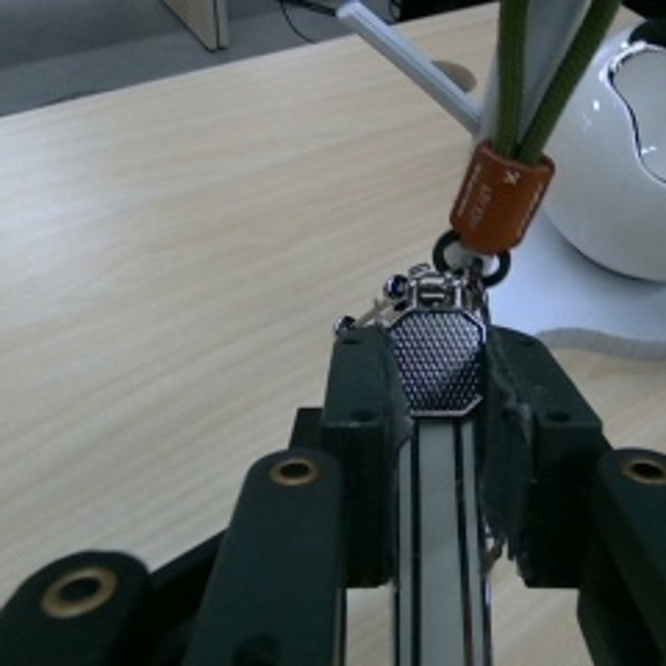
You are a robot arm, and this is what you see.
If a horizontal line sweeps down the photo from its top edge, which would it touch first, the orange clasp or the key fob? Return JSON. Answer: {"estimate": "the orange clasp"}
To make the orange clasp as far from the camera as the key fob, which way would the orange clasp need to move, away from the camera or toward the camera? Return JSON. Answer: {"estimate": "toward the camera"}
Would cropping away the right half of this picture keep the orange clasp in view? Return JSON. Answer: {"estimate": "no"}
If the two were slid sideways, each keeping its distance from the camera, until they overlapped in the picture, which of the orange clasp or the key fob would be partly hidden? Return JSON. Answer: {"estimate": "the orange clasp"}
